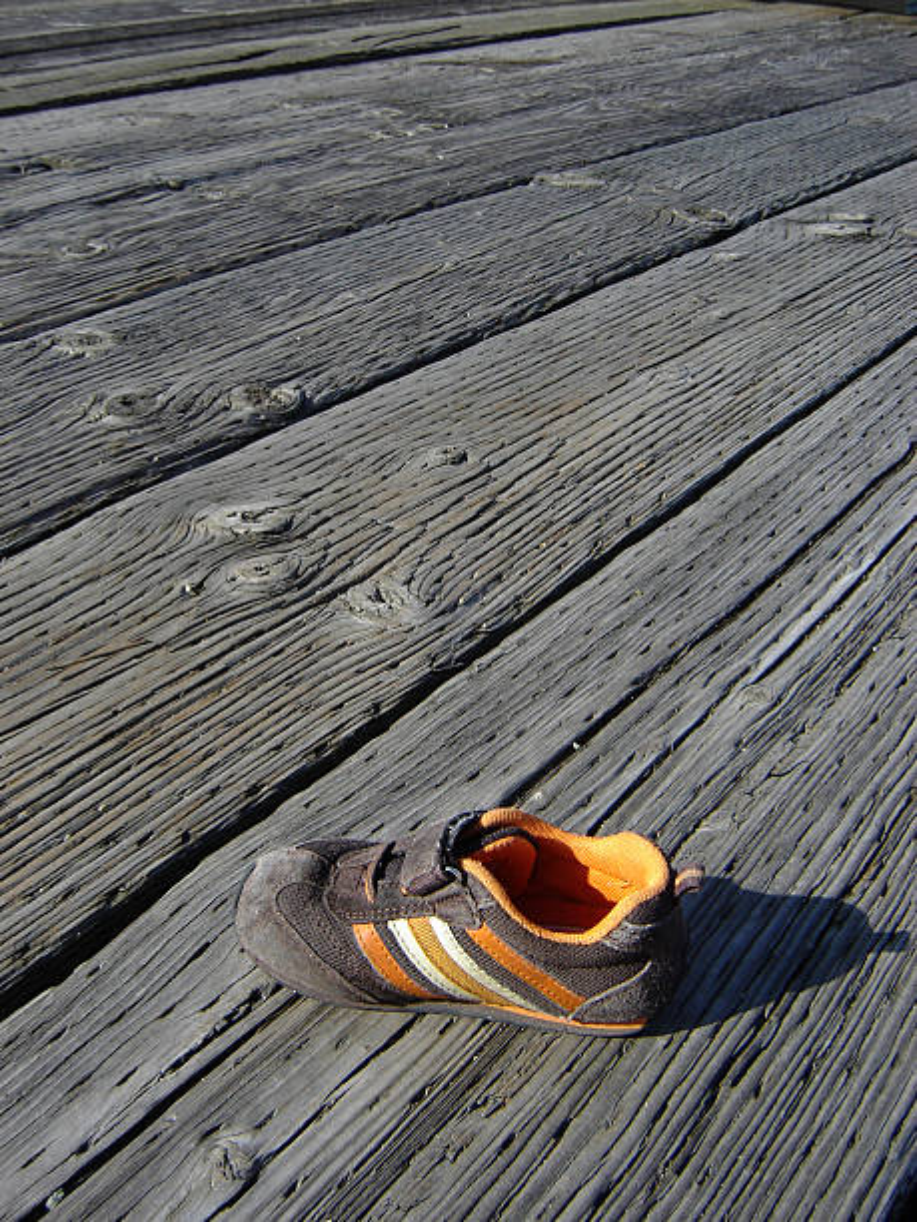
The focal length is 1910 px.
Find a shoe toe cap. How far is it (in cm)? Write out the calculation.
Position in the image: (278, 929)
Edges: (264, 855), (318, 999)
Size in pixels = √((318 − 264)² + (999 − 855)²) = 154 px
Physical size ≈ 5.4 cm
Depth = focal length × physical size / size in pixels = 1910 × 5.4 / 154 = 67.0 cm
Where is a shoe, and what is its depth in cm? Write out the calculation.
Position in the image: (476, 925)
Edges: (236, 913), (684, 933)
Size in pixels = √((684 − 236)² + (933 − 913)²) = 448 px
Physical size ≈ 15.5 cm
Depth = focal length × physical size / size in pixels = 1910 × 15.5 / 448 = 66.1 cm
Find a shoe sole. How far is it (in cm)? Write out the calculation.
Position in the image: (478, 1013)
Edges: (246, 953), (638, 1033)
Size in pixels = √((638 − 246)² + (1033 − 953)²) = 400 px
Physical size ≈ 13.7 cm
Depth = focal length × physical size / size in pixels = 1910 × 13.7 / 400 = 65.4 cm
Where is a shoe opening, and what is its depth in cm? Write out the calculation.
Position in the image: (564, 875)
Edges: (464, 857), (662, 889)
Size in pixels = √((662 − 464)² + (889 − 857)²) = 201 px
Physical size ≈ 7.1 cm
Depth = focal length × physical size / size in pixels = 1910 × 7.1 / 201 = 67.5 cm
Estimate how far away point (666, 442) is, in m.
0.965
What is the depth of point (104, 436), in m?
0.928
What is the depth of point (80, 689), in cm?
77.4
